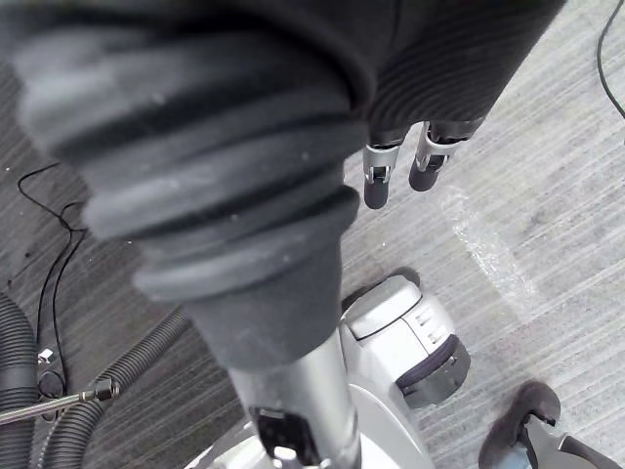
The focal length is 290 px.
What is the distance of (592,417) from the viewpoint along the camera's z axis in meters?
0.497

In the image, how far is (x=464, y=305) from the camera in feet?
1.817

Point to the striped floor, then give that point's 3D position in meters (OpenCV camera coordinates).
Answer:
(547, 195), at (0.441, -0.092, 0.532)

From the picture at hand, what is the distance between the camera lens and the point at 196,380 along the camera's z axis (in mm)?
685

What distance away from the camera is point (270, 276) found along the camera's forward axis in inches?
2.11

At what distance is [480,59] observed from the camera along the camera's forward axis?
2.43 inches

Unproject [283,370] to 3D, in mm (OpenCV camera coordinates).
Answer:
(-6, 34, 80)

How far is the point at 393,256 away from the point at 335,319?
0.532 m

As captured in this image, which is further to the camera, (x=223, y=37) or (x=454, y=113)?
(x=454, y=113)

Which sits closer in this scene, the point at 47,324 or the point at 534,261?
the point at 534,261

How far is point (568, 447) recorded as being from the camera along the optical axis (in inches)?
12.98

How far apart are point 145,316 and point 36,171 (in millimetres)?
558

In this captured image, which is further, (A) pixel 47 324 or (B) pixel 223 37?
(A) pixel 47 324

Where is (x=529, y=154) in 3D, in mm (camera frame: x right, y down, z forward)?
(416, -170, 542)

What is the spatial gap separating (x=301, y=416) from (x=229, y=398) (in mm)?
660

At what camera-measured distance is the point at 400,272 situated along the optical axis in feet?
1.915

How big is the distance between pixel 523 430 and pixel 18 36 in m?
0.670

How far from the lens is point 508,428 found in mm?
507
